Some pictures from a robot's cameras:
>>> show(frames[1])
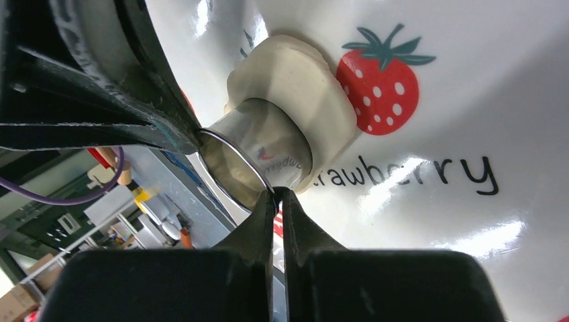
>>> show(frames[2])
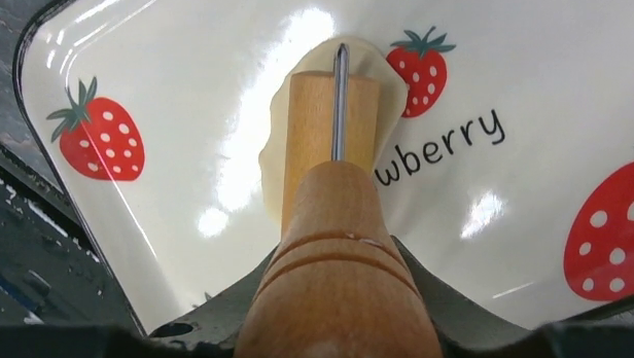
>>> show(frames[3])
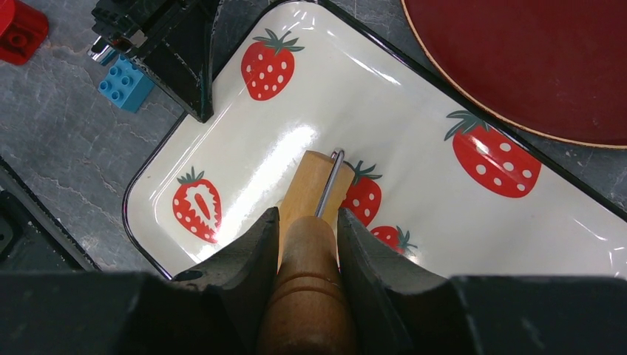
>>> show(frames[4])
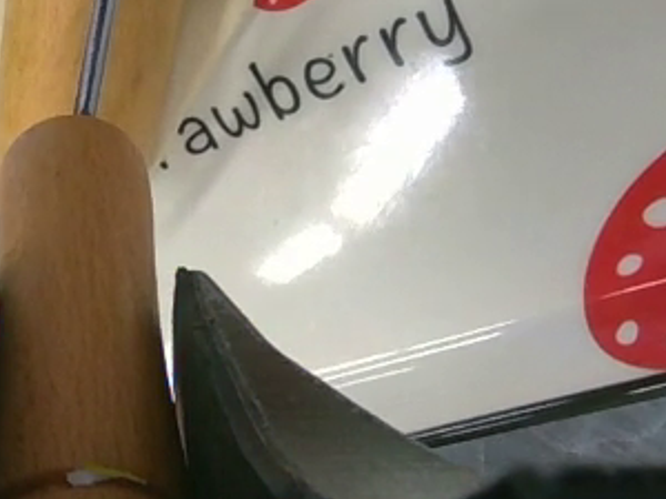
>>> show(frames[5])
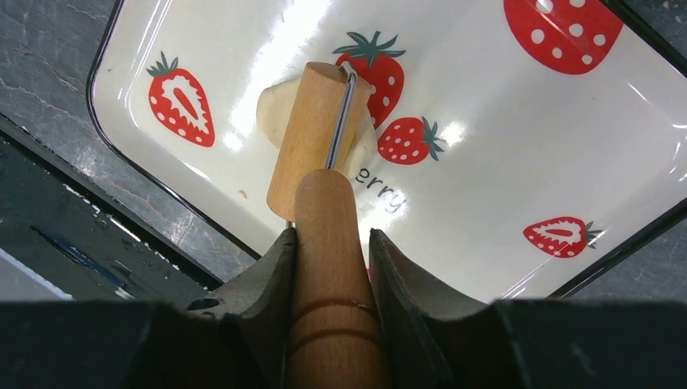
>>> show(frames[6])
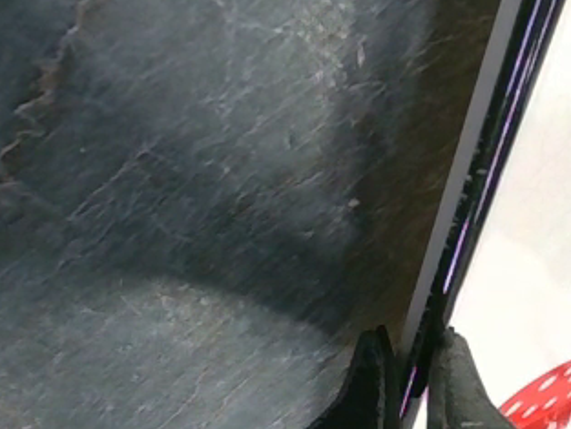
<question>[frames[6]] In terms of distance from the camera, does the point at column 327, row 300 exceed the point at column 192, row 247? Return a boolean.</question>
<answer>true</answer>
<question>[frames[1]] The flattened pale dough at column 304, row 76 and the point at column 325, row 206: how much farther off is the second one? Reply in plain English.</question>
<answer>With the flattened pale dough at column 304, row 76 set to zero depth, the point at column 325, row 206 sits at 0.063 m.</answer>
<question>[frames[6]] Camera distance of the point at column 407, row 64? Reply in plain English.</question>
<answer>As far as I can tell, the point at column 407, row 64 is 0.108 m from the camera.</answer>
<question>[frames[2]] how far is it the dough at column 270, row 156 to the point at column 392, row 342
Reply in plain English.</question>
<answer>The actual distance between the dough at column 270, row 156 and the point at column 392, row 342 is close to 0.185 m.</answer>
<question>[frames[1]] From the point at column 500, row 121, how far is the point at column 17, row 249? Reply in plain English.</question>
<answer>The segment joining the point at column 500, row 121 and the point at column 17, row 249 has a length of 4.845 m.</answer>
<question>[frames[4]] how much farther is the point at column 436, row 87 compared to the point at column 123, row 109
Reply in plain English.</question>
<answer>Taking the point at column 123, row 109 as the reference, the point at column 436, row 87 is farther away by 0.035 m.</answer>
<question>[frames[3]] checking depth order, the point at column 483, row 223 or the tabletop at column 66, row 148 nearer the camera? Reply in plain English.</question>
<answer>Depth-wise, of the point at column 483, row 223 and the tabletop at column 66, row 148, the nearer is the point at column 483, row 223.</answer>
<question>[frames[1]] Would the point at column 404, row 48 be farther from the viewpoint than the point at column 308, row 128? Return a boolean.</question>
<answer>false</answer>
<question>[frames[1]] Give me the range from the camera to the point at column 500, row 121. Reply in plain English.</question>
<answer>The depth at the point at column 500, row 121 is 0.082 m.</answer>
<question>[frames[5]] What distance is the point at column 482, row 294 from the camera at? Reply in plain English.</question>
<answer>The depth of the point at column 482, row 294 is 0.264 m.</answer>
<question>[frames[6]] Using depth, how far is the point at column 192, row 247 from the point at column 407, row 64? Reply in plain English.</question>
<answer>Taking depth into account, the point at column 192, row 247 and the point at column 407, row 64 are 0.039 m apart.</answer>
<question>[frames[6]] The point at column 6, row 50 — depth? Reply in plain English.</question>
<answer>The depth at the point at column 6, row 50 is 0.082 m.</answer>
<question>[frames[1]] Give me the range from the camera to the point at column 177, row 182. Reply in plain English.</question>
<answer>The distance from the camera to the point at column 177, row 182 is 0.416 m.</answer>
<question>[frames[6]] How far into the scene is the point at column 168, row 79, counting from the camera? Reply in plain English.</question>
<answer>Looking through the camera, the point at column 168, row 79 is about 0.092 m away.</answer>
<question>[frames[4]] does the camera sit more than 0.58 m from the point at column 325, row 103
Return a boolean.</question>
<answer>false</answer>
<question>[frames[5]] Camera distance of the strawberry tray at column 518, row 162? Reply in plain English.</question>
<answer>As far as I can tell, the strawberry tray at column 518, row 162 is 0.225 m from the camera.</answer>
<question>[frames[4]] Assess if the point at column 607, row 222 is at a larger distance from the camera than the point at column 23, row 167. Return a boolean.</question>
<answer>true</answer>
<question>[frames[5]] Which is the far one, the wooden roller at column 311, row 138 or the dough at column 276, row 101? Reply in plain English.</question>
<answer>Comparing how far the wooden roller at column 311, row 138 and the dough at column 276, row 101 are from the camera, the farther is the dough.</answer>
